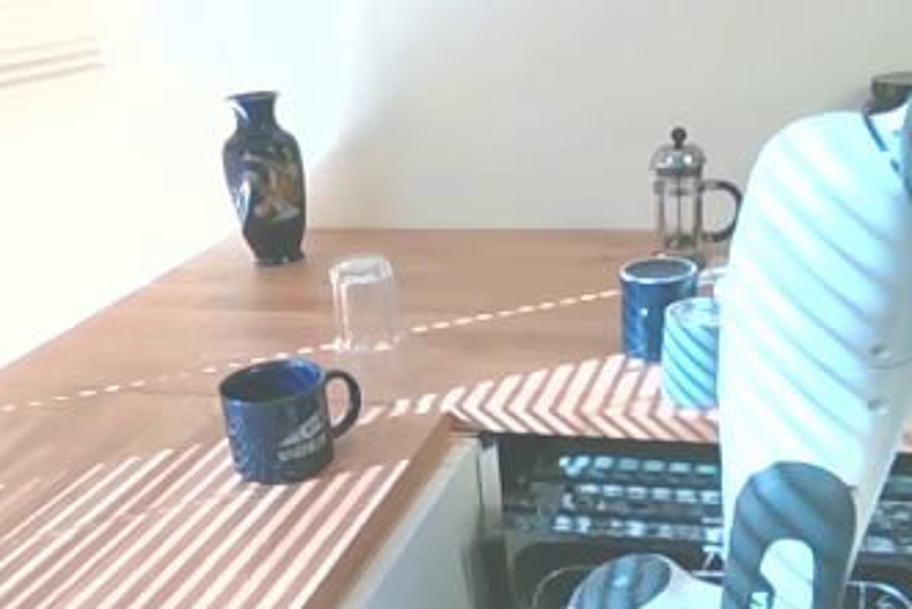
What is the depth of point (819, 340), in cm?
57.6
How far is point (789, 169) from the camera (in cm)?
55.8
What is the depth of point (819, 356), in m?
0.572
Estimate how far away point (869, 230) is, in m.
0.544
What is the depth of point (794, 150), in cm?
55.8
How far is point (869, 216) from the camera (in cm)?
54.2
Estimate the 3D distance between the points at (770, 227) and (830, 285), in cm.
4.4
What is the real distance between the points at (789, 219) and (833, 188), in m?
0.027
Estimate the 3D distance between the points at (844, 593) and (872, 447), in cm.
7.9
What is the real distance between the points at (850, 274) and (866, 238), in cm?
1.9
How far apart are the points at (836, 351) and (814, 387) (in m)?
0.022
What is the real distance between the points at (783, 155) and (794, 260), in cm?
5.4
